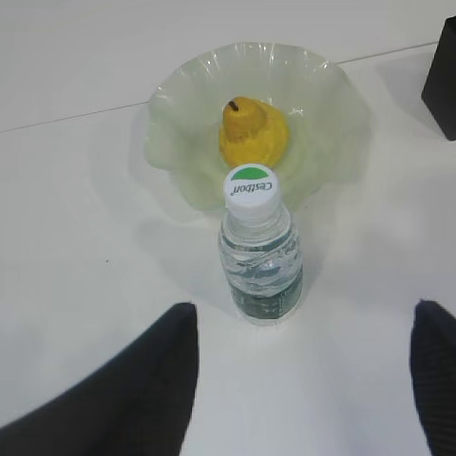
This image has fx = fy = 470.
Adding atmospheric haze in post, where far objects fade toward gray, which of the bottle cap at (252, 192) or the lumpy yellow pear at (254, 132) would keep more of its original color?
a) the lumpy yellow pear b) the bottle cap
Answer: b
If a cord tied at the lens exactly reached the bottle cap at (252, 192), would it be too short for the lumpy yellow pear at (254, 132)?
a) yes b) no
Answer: a
